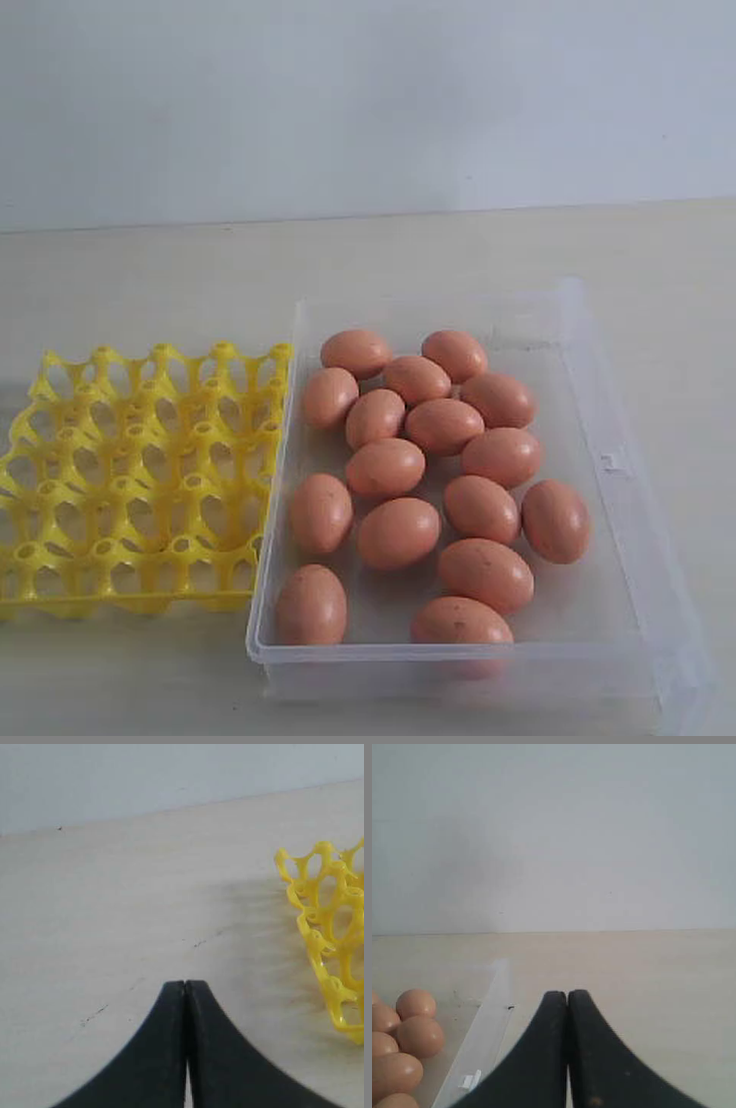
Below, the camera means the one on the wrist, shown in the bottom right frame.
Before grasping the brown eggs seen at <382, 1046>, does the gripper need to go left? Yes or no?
Yes
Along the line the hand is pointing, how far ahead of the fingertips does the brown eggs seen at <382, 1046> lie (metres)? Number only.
0.217
